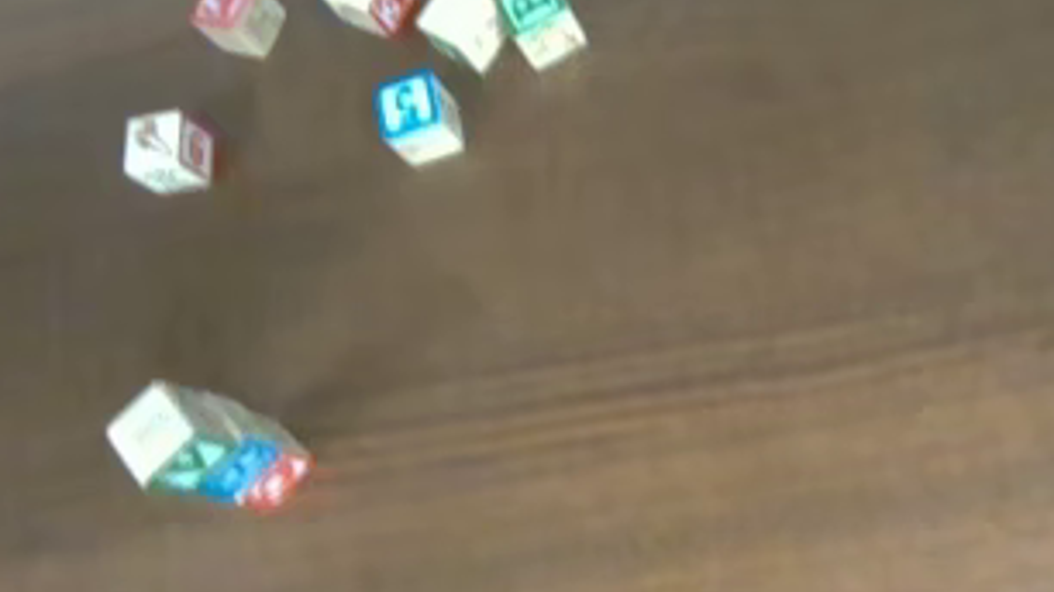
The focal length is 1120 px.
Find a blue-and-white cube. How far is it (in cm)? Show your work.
Position in the image: (415, 108)
Edge pixels: (404, 76), (433, 161)
Span in the image = √((433 - 404)² + (161 - 76)²) = 90 px
Actual span ≈ 4.3 cm
Depth = focal length · actual span / span in the image = 1120 · 4.3 / 90 = 53.5 cm
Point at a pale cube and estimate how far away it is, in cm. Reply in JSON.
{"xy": [170, 142], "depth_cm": 55.8}
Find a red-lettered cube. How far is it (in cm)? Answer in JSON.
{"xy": [239, 15], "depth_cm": 58.0}
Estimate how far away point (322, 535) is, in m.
0.506
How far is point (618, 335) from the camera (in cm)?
50.8
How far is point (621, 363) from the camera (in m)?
0.504
